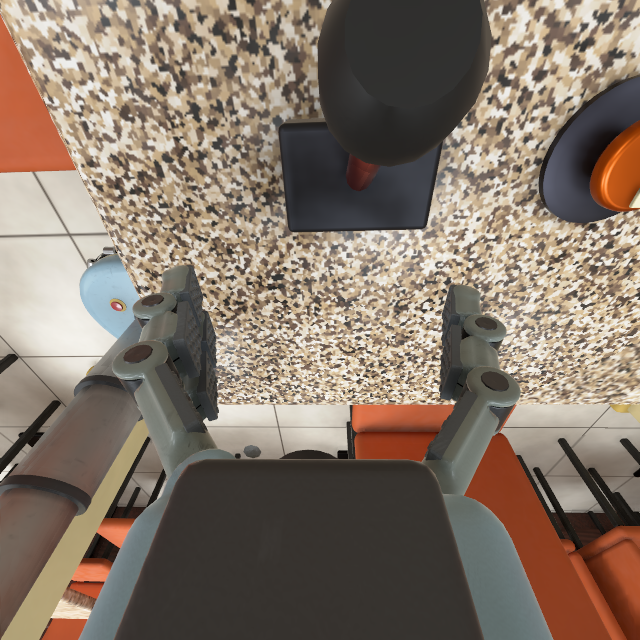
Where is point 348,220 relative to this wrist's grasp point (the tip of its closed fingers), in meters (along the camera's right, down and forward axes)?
(0.016, -0.054, 0.037)

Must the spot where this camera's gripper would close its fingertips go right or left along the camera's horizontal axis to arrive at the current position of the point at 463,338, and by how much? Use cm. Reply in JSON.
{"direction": "right", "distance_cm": 5.5}

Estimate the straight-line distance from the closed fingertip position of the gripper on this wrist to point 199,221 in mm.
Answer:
156

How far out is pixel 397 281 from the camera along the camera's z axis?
0.27 metres

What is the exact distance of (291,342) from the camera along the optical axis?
0.32 metres

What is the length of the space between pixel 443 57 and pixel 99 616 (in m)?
0.11

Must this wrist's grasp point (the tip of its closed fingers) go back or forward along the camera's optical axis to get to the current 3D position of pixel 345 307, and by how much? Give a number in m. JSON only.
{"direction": "forward", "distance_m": 0.144}

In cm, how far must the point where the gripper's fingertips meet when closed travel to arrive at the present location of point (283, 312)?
15.5

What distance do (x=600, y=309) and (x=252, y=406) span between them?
1565 millimetres

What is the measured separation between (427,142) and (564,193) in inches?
8.47

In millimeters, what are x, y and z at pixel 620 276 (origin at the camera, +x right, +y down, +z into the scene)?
(271, -39, 262)

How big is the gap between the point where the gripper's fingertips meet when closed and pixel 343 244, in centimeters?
11.9

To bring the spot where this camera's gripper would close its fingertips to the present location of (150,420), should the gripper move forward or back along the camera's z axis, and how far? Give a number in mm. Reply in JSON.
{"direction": "back", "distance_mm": 71}

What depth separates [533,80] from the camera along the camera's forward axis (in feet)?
0.59

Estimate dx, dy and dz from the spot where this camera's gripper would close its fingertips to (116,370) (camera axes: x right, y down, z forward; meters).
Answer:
(-0.059, 0.023, -0.064)

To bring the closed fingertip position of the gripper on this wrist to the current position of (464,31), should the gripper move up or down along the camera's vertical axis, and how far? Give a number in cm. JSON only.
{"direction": "up", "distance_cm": 5.0}

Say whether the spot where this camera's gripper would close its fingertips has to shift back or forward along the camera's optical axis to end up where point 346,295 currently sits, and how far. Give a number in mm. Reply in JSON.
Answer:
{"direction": "forward", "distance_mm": 135}

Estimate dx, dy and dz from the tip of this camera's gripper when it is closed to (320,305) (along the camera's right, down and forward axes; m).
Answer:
(-0.001, -0.005, 0.143)

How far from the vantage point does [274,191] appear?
0.736 ft

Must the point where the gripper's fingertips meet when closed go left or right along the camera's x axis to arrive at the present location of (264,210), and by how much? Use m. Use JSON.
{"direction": "left", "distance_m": 0.047}
